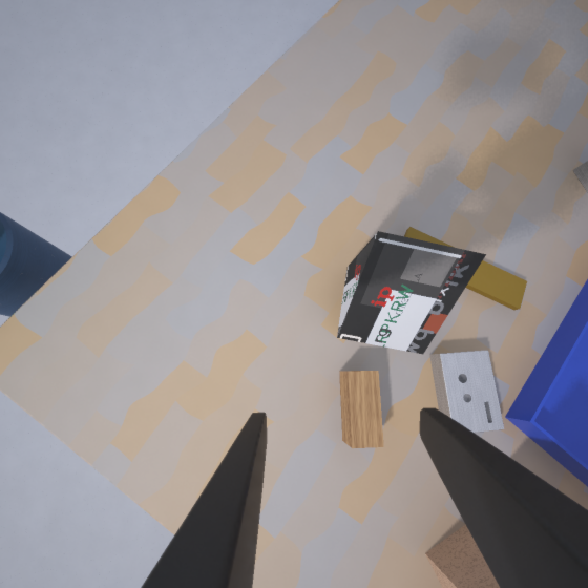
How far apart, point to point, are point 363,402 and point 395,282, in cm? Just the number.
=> 10.3
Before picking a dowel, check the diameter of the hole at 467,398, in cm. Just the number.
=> 0.8
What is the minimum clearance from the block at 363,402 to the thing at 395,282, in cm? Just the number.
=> 2.5
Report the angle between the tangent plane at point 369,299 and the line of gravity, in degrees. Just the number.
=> 40
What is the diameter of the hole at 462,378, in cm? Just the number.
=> 0.8
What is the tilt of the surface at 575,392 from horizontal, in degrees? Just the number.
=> 0
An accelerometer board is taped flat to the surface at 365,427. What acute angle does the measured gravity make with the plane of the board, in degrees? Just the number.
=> 90
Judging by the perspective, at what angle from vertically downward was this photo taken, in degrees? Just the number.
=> 15
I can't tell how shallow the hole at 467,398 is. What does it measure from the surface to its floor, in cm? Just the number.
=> 0.6
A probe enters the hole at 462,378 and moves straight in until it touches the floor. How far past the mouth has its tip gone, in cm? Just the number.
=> 0.9
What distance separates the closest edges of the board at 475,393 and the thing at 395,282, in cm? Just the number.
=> 0.6
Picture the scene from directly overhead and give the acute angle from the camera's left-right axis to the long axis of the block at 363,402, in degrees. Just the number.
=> 89
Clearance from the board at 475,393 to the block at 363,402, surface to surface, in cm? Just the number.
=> 6.5
